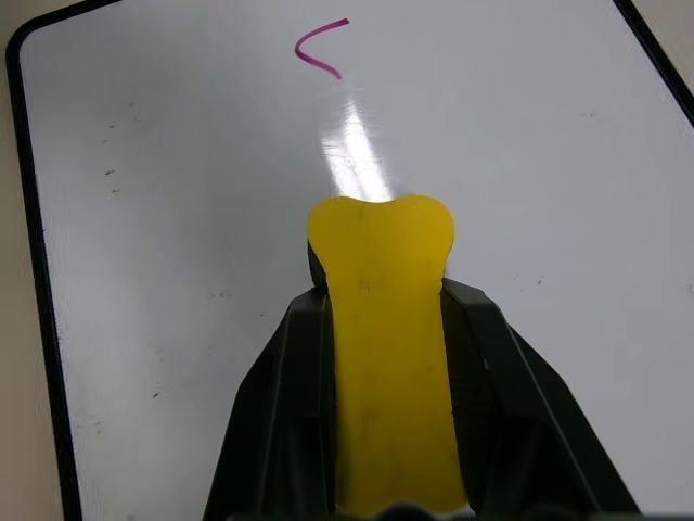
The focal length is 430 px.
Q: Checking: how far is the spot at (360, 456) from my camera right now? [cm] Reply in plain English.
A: The camera is separated from the spot at (360, 456) by 7.7 cm.
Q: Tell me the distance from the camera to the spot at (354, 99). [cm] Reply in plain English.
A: The spot at (354, 99) is at a depth of 13.8 cm.
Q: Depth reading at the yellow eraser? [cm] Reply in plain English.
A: The yellow eraser lies at roughly 8.4 cm from the camera.
